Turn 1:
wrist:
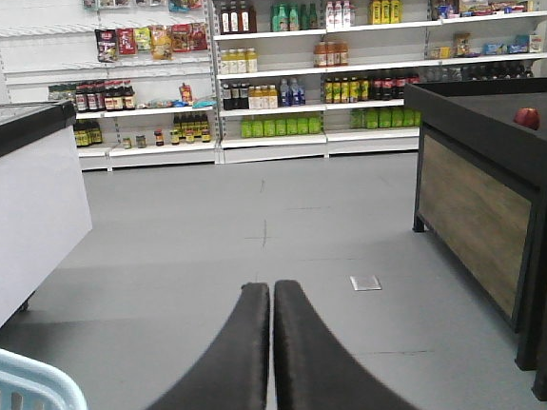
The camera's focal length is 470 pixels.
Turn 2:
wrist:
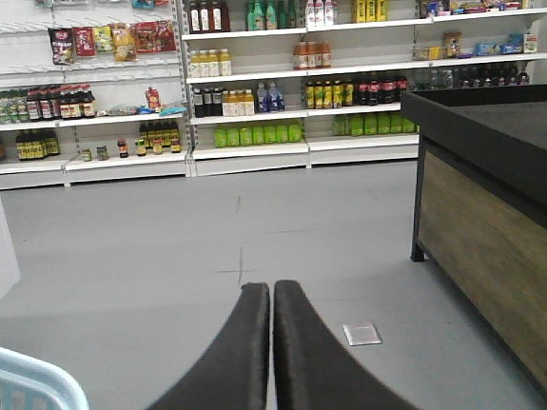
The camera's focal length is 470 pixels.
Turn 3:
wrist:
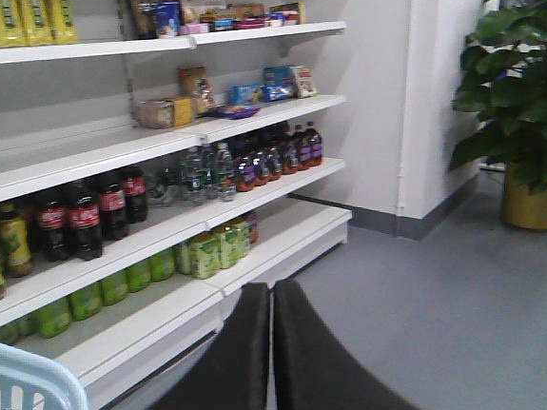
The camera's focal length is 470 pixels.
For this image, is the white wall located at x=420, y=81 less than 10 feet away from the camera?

yes

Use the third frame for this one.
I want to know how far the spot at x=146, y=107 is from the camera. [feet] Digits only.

5.3

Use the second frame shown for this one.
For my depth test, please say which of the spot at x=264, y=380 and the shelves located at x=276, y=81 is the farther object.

shelves located at x=276, y=81

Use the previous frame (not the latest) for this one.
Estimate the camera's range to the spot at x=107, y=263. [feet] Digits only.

7.6

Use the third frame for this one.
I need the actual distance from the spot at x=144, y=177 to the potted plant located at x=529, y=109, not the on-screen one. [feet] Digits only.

5.4

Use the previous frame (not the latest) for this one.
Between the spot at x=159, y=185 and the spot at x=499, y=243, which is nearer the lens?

spot at x=499, y=243

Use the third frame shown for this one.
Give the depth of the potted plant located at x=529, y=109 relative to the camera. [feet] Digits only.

6.7

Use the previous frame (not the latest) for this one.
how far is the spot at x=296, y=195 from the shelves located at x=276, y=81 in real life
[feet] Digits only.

3.7

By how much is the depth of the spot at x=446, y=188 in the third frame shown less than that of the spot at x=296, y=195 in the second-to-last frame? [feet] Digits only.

1.9

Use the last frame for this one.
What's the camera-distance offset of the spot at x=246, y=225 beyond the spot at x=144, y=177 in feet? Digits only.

0.9

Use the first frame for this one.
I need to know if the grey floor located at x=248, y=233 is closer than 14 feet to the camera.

yes

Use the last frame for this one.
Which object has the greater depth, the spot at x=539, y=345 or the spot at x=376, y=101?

spot at x=376, y=101

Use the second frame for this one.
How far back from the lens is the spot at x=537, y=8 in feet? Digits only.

11.9

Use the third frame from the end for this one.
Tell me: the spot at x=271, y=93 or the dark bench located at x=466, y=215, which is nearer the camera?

dark bench located at x=466, y=215

